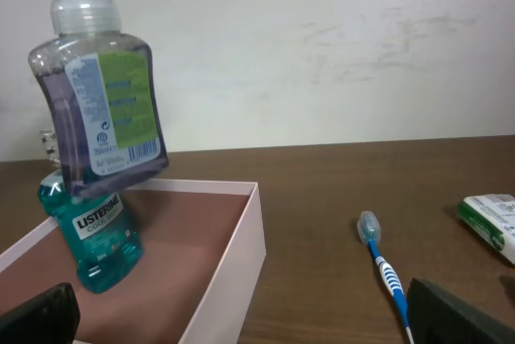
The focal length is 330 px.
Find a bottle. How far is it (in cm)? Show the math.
Location: (90, 65)
Endpoints: (49, 106), (151, 76)
Span in the image = sqrt((151 - 49)^2 + (106 - 76)^2) = 106 px
Real span: about 7.3 cm
Distance from the camera = focal length * real span / span in the image = 330 * 7.3 / 106 = 22.7 cm
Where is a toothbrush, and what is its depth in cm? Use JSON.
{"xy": [368, 222], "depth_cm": 35.8}
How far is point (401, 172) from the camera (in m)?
0.487
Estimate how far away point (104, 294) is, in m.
0.348
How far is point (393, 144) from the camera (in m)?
0.571
